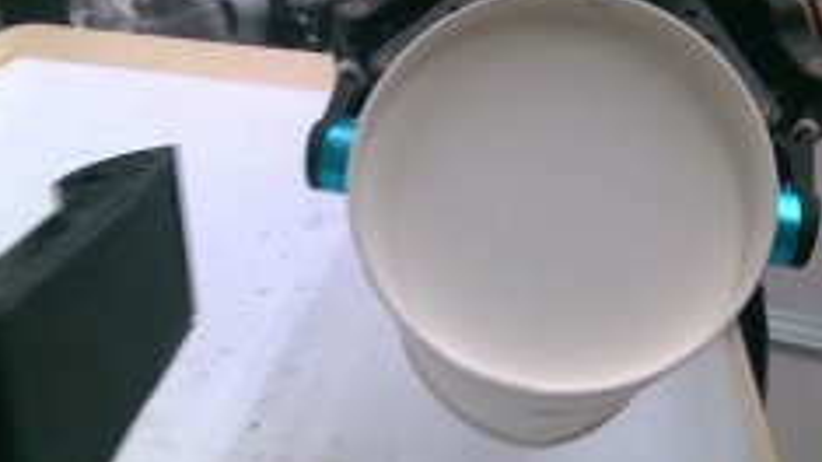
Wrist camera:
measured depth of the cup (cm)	12.9
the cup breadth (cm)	6.9
